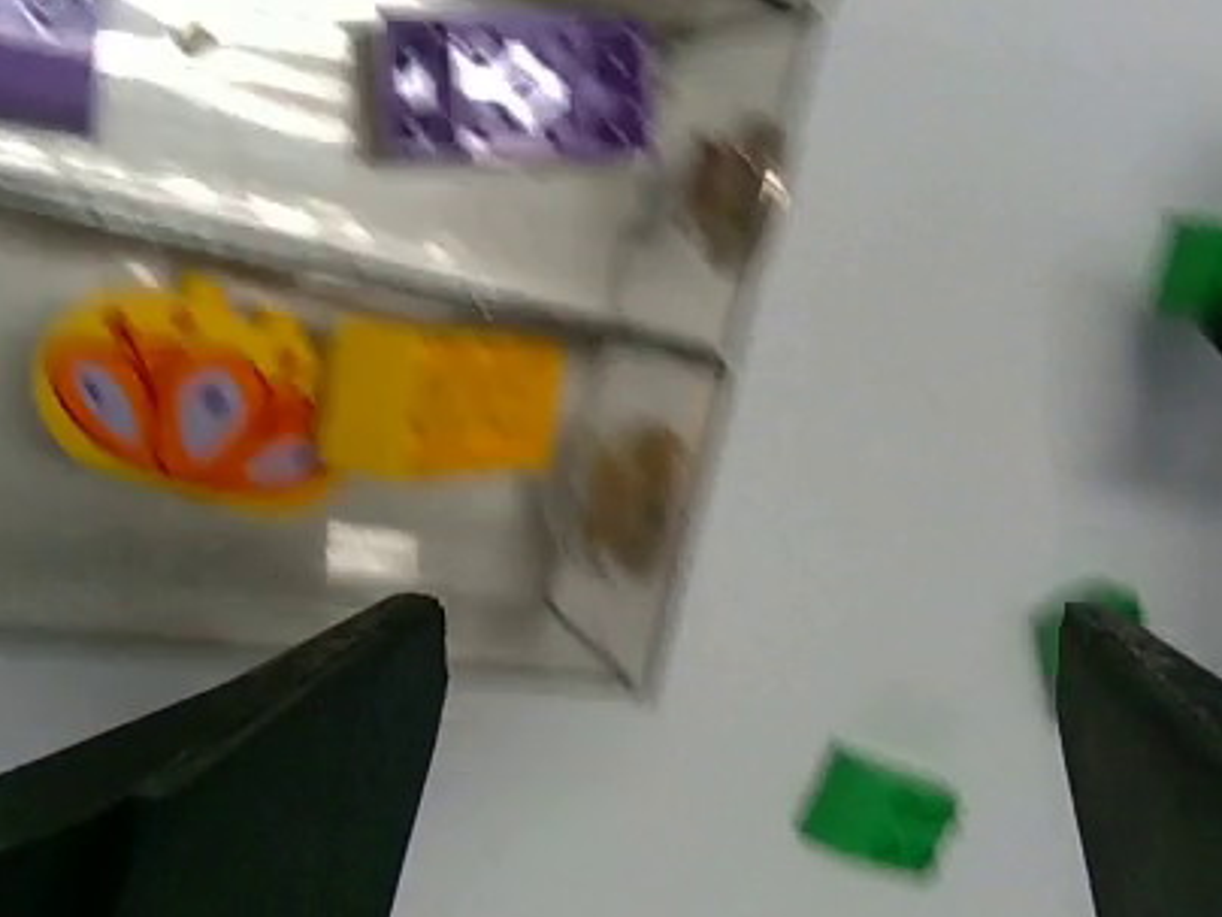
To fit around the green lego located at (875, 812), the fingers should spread 33 mm.
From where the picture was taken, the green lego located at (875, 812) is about 384 mm away.
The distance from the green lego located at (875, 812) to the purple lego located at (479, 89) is 247 mm.
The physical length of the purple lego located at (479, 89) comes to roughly 64 mm.
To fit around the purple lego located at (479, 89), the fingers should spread 32 mm.
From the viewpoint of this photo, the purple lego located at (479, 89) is 267 mm away.
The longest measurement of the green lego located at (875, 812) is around 47 mm.
